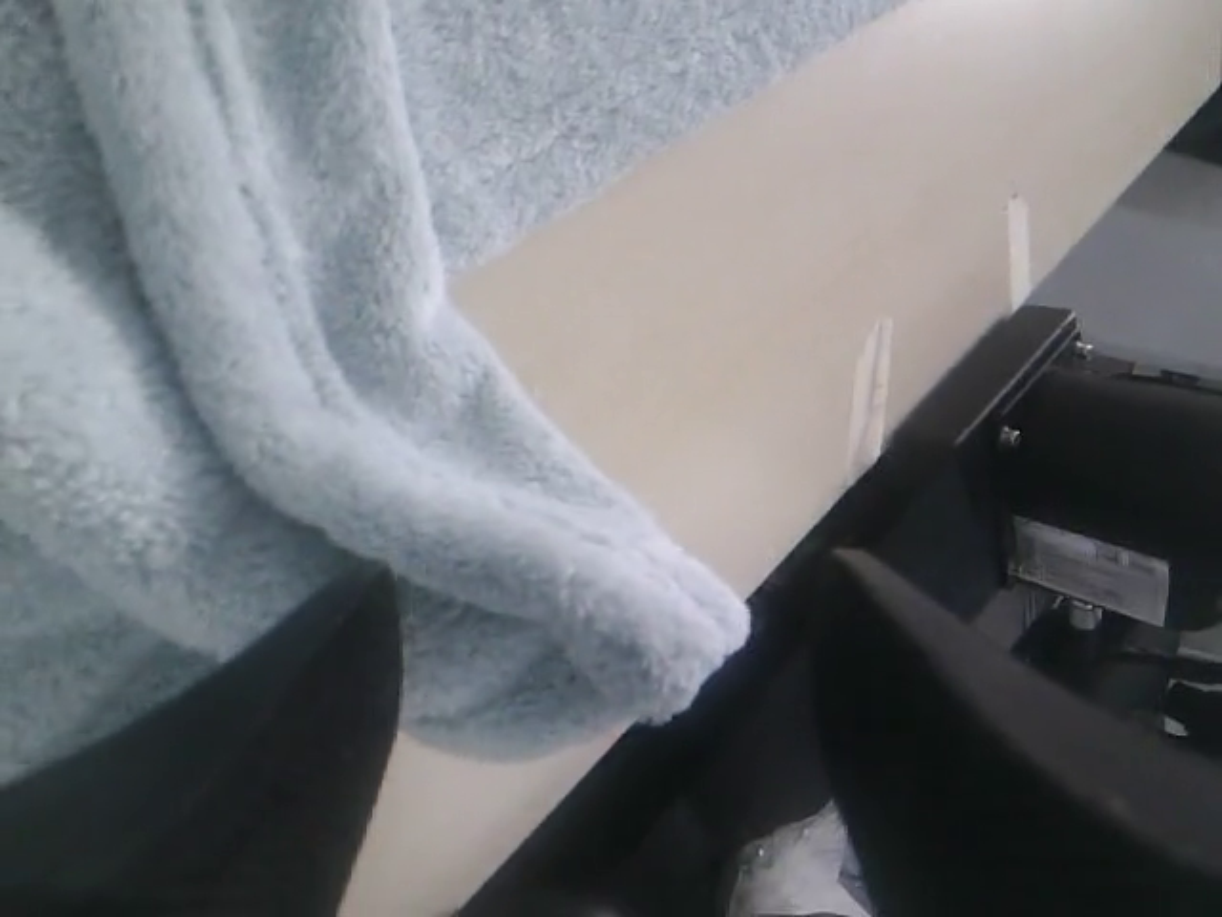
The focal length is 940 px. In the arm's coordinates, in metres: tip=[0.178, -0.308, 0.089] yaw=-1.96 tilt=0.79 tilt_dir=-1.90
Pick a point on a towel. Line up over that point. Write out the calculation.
Towel: at (228, 383)
Where the gripper would land: (401, 545)
Error right in the picture: about -0.012 m
Error up in the picture: about 0.023 m
Picture right, in the arm's axes = (cos(yaw), sin(yaw)) = (cos(-1.96), sin(-1.96)) = (-0.379, -0.925)
Picture up, in the arm's axes = (-sin(yaw), cos(yaw)) = (0.925, -0.379)
Move = error right * picture right + error up * picture up = -0.012 * (-0.379, -0.925) + 0.023 * (0.925, -0.379) = (0.026, 0.002) m
Goal = tip + move = (0.178, -0.308) + (0.026, 0.002) = (0.204, -0.306) m
Distance to move = sqrt(0.026^2 + 0.002^2) = 0.026 m
Lined up before moving (within 0.02 m)? 0.026 >= 0.02, so no
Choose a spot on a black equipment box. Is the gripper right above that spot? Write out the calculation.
Black equipment box: at (1125, 469)
Where the gripper would land: (401, 545)
Error right in the picture: about 0.297 m
Error up in the picture: about -0.062 m (measured parallel to the ground, though from here the point appears above the landing spot)
Picture right, in the arm's axes = (cos(yaw), sin(yaw)) = (cos(-1.96), sin(-1.96)) = (-0.379, -0.925)
Picture up, in the arm's axes = (-sin(yaw), cos(yaw)) = (0.925, -0.379)
Move = error right * picture right + error up * picture up = 0.297 * (-0.379, -0.925) + (-0.062) * (0.925, -0.379) = (-0.170, -0.251) m
Goal = tip + move = (0.178, -0.308) + (-0.170, -0.251) = (0.008, -0.559) m
Distance to move = sqrt((-0.170)^2 + (-0.251)^2) = 0.303 m
Lined up (within 0.02 m)? 0.303 >= 0.02, so no
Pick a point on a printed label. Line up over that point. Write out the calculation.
Printed label: at (1089, 566)
Where the gripper would land: (401, 545)
Error right in the picture: about 0.304 m
Error up in the picture: about -0.108 m
Picture right, in the arm's axes = (cos(yaw), sin(yaw)) = (cos(-1.96), sin(-1.96)) = (-0.379, -0.925)
Picture up, in the arm's axes = (-sin(yaw), cos(yaw)) = (0.925, -0.379)
Move = error right * picture right + error up * picture up = 0.304 * (-0.379, -0.925) + (-0.108) * (0.925, -0.379) = (-0.215, -0.240) m
Goal = tip + move = (0.178, -0.308) + (-0.215, -0.240) = (-0.037, -0.548) m
Distance to move = sqrt((-0.215)^2 + (-0.240)^2) = 0.322 m
Lined up before moving (within 0.02 m)? 0.322 >= 0.02, so no
